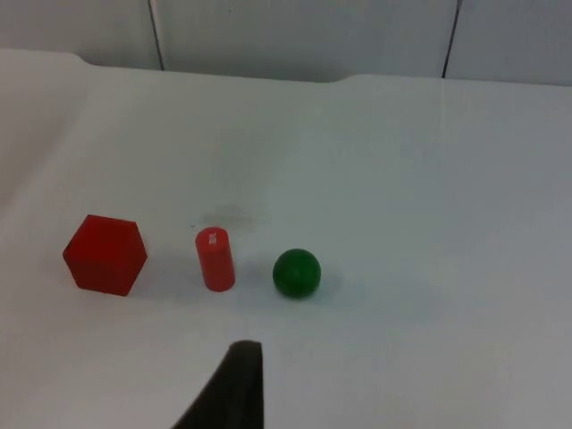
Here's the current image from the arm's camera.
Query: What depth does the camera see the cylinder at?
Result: ~46.9 centimetres
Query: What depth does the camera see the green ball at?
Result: ~47.0 centimetres
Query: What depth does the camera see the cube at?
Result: ~47.2 centimetres
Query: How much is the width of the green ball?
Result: ~4.3 centimetres
